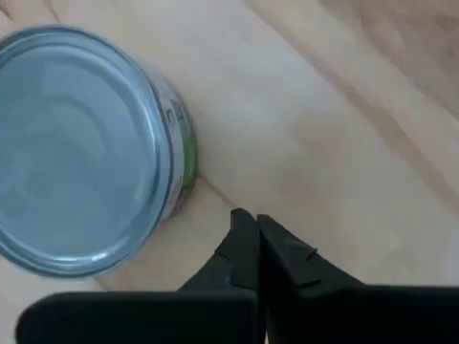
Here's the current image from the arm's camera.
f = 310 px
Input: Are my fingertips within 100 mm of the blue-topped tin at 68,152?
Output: yes
